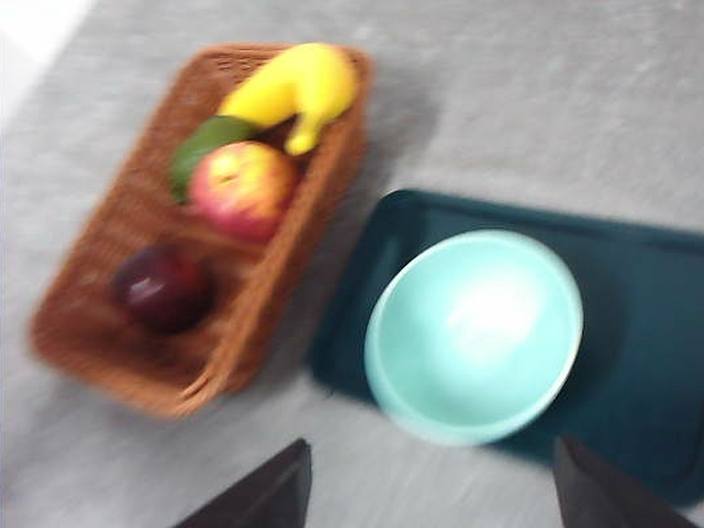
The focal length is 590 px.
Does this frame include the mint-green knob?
No.
How far laterally do the gripper fingers have to travel to be aligned with the teal bowl at (474, 334), in cm?
right by 2.9
Point to a red-yellow apple.
(241, 188)
fingertips to the yellow banana, forward component along the gripper's axis only, in cm?
36.7
Give a pixel on the dark maroon plum, and its distance along the optical axis in cm.
(164, 290), 42.5 centimeters
